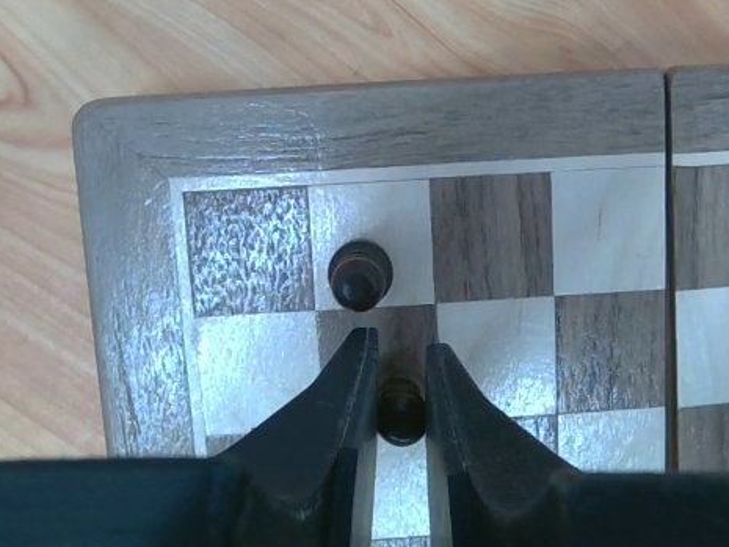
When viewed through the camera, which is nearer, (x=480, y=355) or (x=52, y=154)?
(x=480, y=355)

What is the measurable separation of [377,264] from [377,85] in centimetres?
4.3

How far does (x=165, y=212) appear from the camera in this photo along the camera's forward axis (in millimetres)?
166

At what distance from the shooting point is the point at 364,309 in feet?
0.520

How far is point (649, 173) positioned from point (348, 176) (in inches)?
2.91

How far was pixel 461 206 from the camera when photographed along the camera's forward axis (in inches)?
6.47

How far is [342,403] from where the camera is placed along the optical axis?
103 millimetres

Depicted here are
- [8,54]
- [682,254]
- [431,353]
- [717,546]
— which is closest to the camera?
[717,546]

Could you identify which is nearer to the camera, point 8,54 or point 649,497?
point 649,497

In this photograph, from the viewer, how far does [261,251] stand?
0.547 feet

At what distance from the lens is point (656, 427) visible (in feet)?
0.560

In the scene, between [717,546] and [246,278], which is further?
[246,278]

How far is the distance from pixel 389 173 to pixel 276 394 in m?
0.062

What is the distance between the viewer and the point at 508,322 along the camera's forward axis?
0.551 feet

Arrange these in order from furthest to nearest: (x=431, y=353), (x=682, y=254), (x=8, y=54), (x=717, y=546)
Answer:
(x=8, y=54), (x=682, y=254), (x=431, y=353), (x=717, y=546)

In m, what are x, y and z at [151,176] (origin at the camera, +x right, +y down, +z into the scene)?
(-0.051, -0.023, 0.165)

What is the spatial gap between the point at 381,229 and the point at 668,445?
0.093m

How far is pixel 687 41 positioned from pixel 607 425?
0.109 meters

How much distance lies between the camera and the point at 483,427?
0.304 feet

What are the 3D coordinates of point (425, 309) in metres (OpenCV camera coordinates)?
(0.015, 0.009, 0.168)

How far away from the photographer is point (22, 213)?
19.2 centimetres

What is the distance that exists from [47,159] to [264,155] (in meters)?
0.068

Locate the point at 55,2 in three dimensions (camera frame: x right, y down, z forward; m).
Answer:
(-0.082, -0.072, 0.184)
